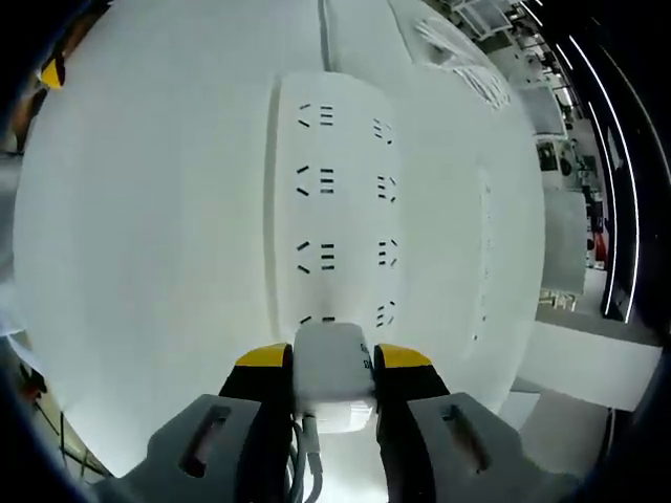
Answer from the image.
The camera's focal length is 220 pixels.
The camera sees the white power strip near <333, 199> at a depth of 0.132 metres.
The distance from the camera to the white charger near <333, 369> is 0.083 metres.
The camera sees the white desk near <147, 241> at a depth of 0.107 metres.
